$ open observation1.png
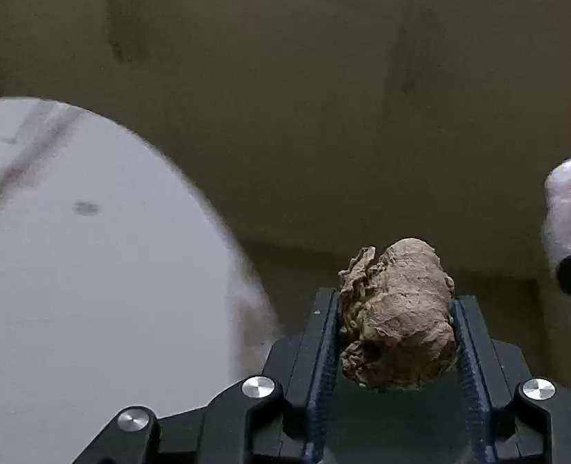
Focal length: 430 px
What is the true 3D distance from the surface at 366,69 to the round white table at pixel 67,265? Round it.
~60 centimetres
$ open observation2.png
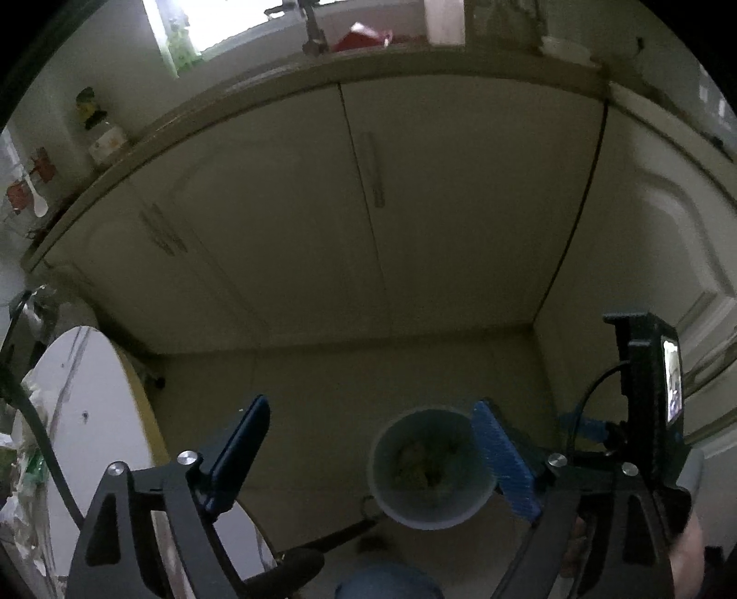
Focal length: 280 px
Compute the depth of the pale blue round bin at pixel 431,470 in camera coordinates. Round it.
Maybe 63 centimetres.
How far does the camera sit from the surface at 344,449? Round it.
The depth is 73 centimetres.
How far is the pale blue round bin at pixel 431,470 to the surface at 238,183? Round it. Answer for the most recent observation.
About 71 centimetres, straight-line.
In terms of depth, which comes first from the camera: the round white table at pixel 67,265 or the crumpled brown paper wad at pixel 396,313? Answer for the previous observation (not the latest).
I'd say the crumpled brown paper wad.
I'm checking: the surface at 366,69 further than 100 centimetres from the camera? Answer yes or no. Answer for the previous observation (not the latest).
No.
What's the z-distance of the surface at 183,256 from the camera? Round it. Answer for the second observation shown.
I'd say 51 centimetres.
